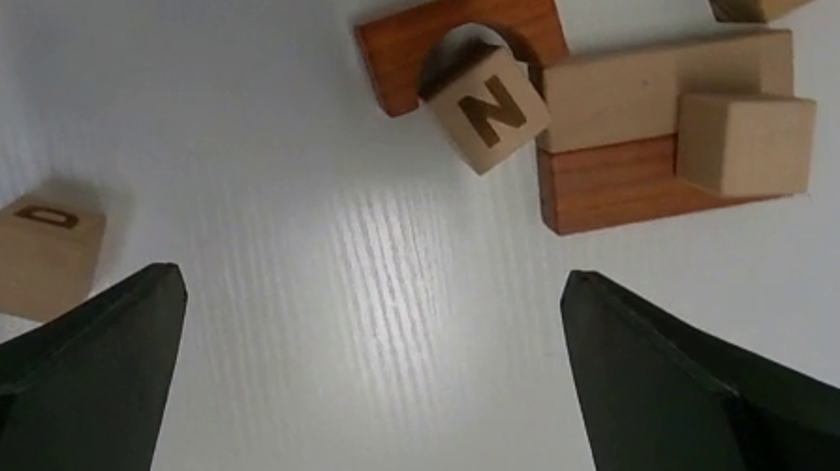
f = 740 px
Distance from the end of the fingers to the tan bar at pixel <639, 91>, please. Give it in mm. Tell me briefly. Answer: 145 mm.
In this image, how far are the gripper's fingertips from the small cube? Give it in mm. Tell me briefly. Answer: 141 mm.
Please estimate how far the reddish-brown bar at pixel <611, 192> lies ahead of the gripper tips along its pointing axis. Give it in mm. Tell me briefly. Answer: 84 mm from the fingertips.
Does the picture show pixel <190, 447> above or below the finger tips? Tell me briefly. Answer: Pixel <190, 447> appears below the finger tips in the picture.
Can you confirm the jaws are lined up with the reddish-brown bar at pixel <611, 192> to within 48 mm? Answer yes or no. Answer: No
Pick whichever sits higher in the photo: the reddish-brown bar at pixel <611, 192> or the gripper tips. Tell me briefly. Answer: In the photo, the reddish-brown bar at pixel <611, 192> appears higher than the gripper tips.
